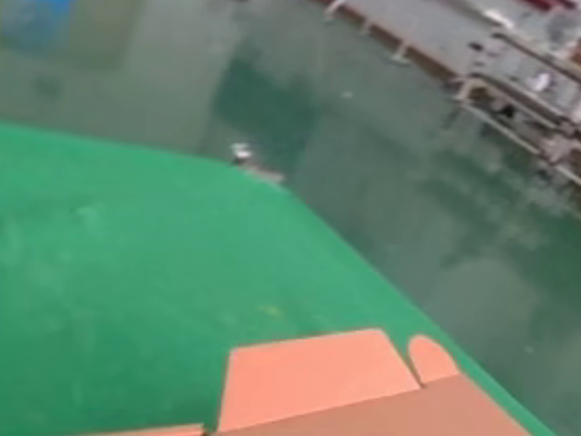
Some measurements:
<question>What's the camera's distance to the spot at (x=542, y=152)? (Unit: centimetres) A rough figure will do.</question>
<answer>525 centimetres.</answer>
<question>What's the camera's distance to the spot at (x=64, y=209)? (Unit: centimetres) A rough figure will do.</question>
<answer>72 centimetres.</answer>
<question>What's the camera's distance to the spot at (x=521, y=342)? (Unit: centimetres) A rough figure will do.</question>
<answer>272 centimetres.</answer>
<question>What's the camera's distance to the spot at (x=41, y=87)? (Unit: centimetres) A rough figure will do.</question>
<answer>306 centimetres.</answer>
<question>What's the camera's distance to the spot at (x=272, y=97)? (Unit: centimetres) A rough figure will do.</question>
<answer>415 centimetres.</answer>
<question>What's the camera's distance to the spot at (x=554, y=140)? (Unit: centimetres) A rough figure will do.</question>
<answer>521 centimetres.</answer>
